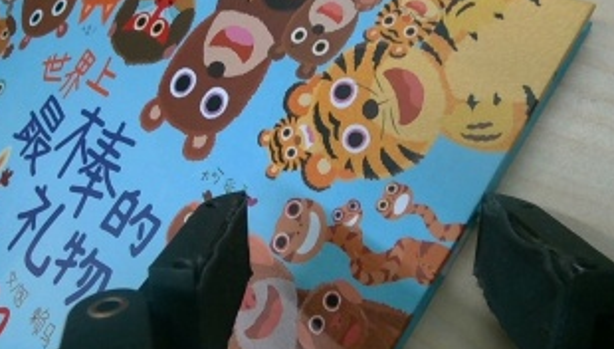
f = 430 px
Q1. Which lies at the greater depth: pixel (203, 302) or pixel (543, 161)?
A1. pixel (543, 161)

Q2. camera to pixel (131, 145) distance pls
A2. approximately 17.1 centimeters

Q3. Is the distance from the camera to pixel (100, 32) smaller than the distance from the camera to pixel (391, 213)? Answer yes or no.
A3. no

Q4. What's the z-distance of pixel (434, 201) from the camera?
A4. approximately 11.2 centimeters

